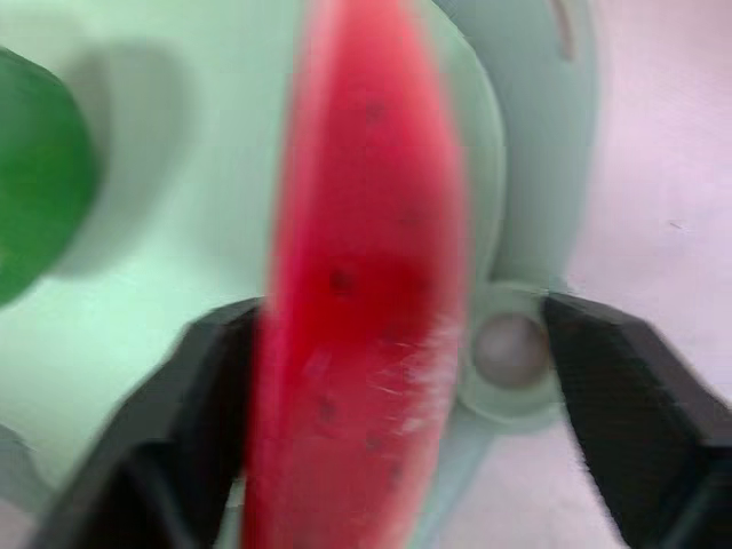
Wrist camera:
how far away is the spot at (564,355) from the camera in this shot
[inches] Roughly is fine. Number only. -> 4
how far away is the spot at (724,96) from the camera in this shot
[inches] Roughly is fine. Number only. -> 5
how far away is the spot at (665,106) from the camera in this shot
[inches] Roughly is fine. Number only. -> 5
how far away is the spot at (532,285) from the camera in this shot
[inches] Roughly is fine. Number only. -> 5
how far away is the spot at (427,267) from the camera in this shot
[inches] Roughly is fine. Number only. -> 3
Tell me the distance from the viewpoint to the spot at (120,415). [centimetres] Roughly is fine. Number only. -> 6
